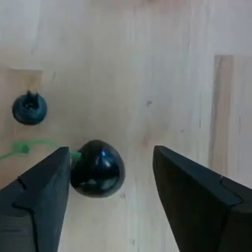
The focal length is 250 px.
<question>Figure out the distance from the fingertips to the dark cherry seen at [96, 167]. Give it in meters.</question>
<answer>about 0.010 m</answer>
